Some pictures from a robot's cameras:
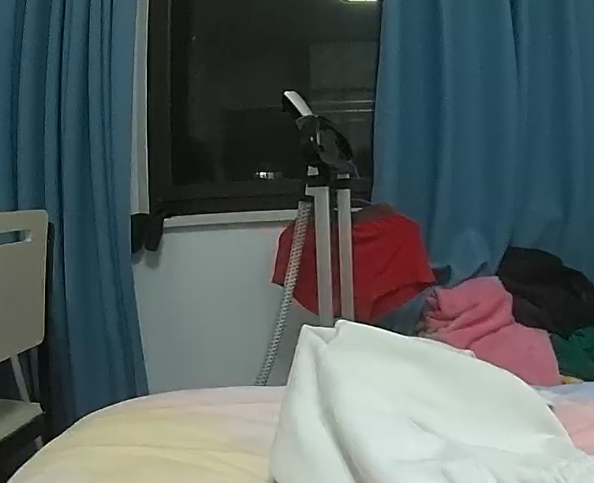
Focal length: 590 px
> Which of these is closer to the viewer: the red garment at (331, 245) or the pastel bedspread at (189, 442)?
the pastel bedspread
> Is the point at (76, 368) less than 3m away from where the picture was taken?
yes
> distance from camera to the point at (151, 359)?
2.0m
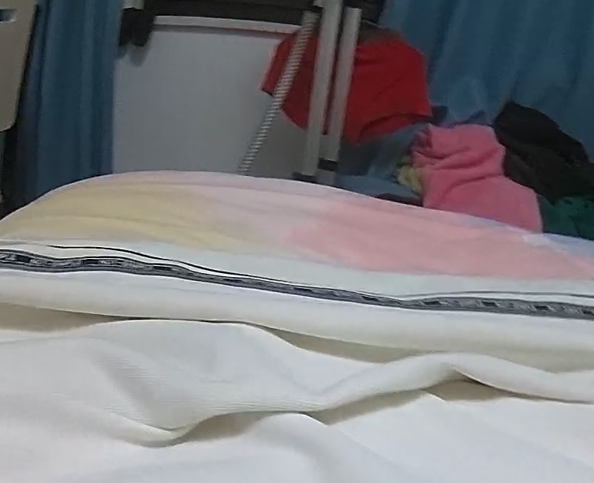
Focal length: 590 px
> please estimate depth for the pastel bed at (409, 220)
0.7m
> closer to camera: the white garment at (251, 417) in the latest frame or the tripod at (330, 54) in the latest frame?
the white garment
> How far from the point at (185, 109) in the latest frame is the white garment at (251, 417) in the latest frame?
1.7m
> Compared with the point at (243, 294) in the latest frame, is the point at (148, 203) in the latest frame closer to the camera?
no
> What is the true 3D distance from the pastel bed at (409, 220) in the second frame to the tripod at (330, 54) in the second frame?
0.8m
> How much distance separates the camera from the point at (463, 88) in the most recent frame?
1.7m
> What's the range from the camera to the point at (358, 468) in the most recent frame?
0.3m
